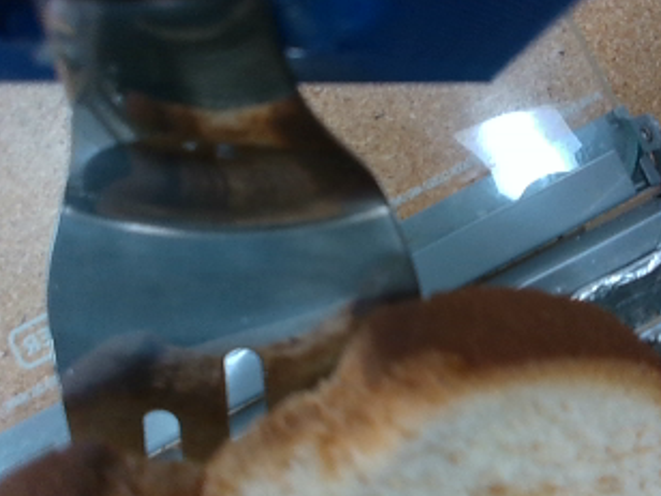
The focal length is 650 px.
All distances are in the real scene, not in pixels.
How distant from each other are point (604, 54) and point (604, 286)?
12.1 cm

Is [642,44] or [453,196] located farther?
[642,44]

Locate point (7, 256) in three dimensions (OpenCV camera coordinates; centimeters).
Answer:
(-11.4, 0.3, 23.6)

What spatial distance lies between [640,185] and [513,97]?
81mm

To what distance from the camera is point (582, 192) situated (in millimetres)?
171

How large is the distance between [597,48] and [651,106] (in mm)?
30

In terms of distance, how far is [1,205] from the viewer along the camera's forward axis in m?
0.23

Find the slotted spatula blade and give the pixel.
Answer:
[226,273]

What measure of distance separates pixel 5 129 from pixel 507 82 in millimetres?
178

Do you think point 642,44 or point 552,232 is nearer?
point 552,232

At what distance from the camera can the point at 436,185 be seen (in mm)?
176

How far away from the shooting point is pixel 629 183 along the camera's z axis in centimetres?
17.0

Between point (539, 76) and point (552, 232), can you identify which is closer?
point (552, 232)

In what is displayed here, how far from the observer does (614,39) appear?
0.24m

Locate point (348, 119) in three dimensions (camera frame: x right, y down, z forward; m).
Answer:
(0.007, -0.046, 0.236)

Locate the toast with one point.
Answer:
[464,413]

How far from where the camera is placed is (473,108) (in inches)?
9.40

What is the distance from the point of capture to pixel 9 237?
0.23 metres

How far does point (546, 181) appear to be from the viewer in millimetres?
173
